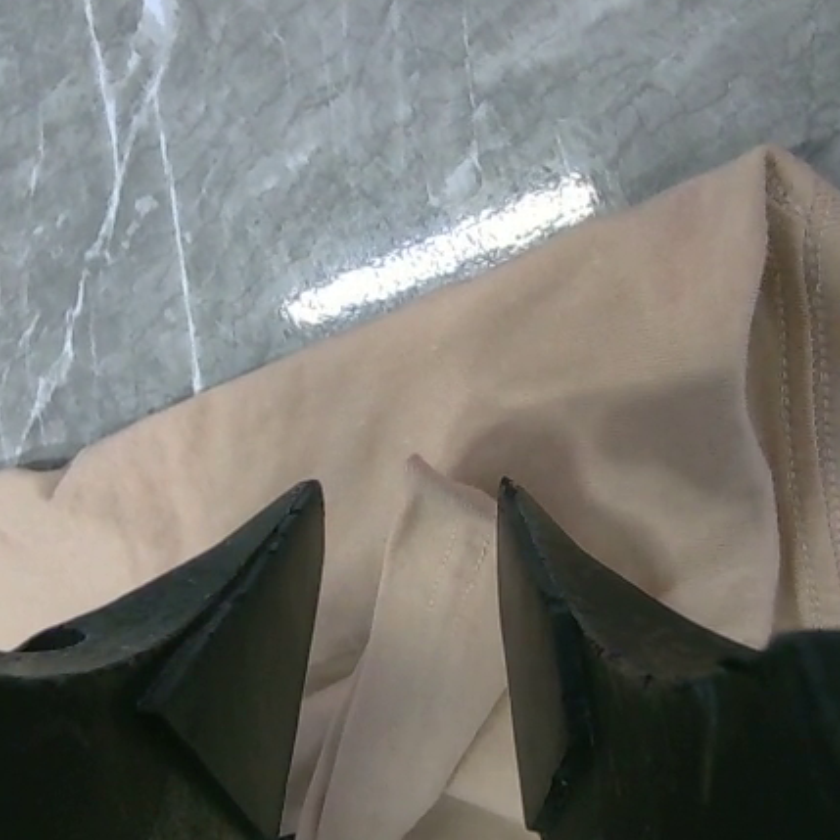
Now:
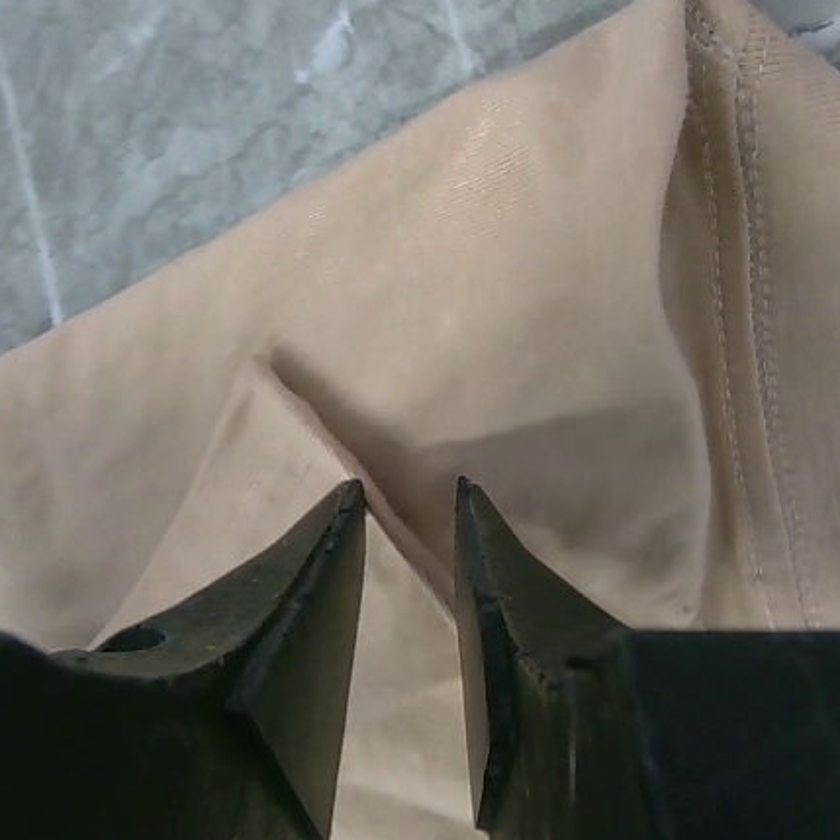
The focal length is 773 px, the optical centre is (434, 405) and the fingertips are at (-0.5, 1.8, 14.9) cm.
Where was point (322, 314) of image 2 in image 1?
[449, 398]
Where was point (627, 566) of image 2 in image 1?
[706, 617]
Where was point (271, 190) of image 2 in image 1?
[401, 291]
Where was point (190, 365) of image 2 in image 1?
[323, 434]
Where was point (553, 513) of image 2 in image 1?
[642, 571]
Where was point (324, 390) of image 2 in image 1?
[449, 460]
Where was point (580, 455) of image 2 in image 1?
[669, 524]
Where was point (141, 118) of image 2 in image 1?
[290, 226]
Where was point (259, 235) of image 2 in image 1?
[395, 330]
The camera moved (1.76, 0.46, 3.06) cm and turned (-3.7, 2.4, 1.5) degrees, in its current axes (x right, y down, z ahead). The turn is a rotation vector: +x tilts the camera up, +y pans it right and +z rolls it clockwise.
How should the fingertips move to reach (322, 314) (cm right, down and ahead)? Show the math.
In image 1: (449, 398)
Lens distortion: small
With the camera's turn undone = (449, 398) rotated by (3.7, -2.4, -1.5) degrees = (416, 348)
Shift in x = 416 - 322 = 94 px
Pixels from centre = 416 - 434 = -18 px
Depth = (focal length * move right - pixels from centre * move ahead) / shift = (773 * 1.76 - (-18) * 3.06) / 94 = (1360.48 - (-55.08)) / 94 = 1415.56 / 94 = 15.1 cm
Right of the camera = (x - centre x) * depth / focal length = (322 - 434) * 15.1 / 773 = -2.2 cm
Down from the camera = (y - centre y) * depth / focal length = (314 - 405) * 15.1 / 773 = -1.8 cm
From the fingertips = (right, down, depth) - fingertips = (-2.2, -1.8, 15.1) - (-0.5, 1.8, 14.9) = (-1.7, -3.6, 0.2) cm
Would closing now pinch that exact spot? no
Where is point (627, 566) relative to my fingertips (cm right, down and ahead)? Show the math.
In image 1: (706, 617)
Lens distortion: small
With the camera's turn undone = (706, 617) rotated by (3.7, -2.4, -1.5) degrees = (671, 555)
Shift in x = 671 - 627 = 44 px
Pixels from centre = 671 - 434 = 237 px
Depth = (focal length * move right - pixels from centre * move ahead) / shift = (773 * 1.76 - 237 * 3.06) / 44 = (1360.48 - 725.22) / 44 = 635.26 / 44 = 14.4 cm
Right of the camera = (x - centre x) * depth / focal length = (627 - 434) * 14.4 / 773 = 3.6 cm
Down from the camera = (y - centre y) * depth / focal length = (566 - 405) * 14.4 / 773 = 3.0 cm
From the fingertips = (right, down, depth) - fingertips = (3.6, 3.0, 14.4) - (-0.5, 1.8, 14.9) = (4.1, 1.2, -0.5) cm
Would closing now pinch that exact spot? maybe
